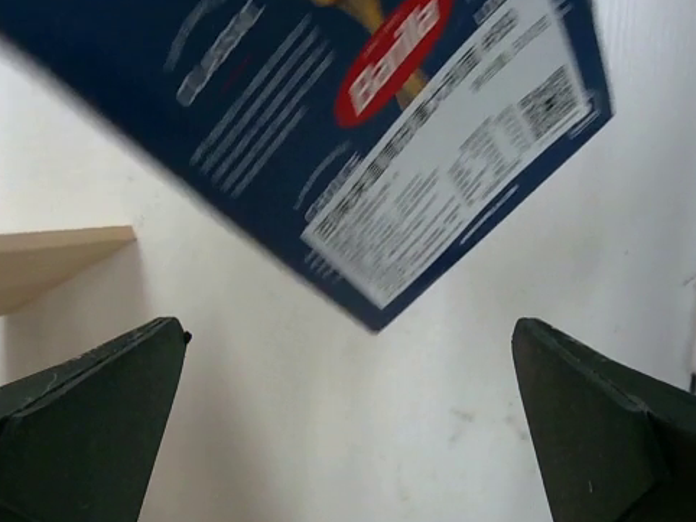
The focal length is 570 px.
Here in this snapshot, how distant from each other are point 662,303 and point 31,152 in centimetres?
60.0

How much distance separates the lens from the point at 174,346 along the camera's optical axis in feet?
0.47

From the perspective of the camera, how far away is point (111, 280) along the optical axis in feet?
1.87

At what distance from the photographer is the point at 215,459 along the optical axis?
551 millimetres

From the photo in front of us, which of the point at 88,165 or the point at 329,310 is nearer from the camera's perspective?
the point at 329,310

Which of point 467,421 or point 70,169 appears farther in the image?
point 70,169

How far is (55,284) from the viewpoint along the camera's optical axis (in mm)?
583

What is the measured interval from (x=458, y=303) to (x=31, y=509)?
39.5 cm

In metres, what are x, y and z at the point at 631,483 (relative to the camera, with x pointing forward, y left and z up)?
(0.081, -0.042, -0.033)

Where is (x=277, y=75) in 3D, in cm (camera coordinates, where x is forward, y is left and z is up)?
(15.1, 1.8, 4.9)

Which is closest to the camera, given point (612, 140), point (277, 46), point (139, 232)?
point (277, 46)

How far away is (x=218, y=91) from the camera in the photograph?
0.482 ft

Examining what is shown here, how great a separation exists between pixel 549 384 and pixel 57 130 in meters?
0.58

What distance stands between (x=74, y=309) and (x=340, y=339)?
291mm

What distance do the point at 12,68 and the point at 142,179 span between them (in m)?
0.19

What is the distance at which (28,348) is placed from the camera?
61.8cm

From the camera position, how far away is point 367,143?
174 mm

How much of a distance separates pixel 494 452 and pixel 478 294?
13.2cm

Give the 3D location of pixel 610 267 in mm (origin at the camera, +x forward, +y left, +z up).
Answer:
(413, -197, -5)

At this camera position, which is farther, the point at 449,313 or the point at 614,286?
the point at 449,313

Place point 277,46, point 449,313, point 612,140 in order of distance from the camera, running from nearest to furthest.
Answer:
point 277,46 → point 612,140 → point 449,313

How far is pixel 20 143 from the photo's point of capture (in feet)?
1.94

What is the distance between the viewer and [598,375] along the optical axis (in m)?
0.10
